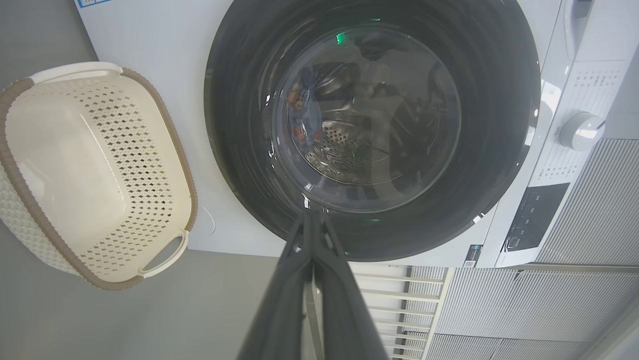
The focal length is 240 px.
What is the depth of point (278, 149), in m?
0.409
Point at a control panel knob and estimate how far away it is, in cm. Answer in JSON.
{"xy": [578, 131], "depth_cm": 31.5}
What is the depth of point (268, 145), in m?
0.397
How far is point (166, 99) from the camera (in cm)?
41.0
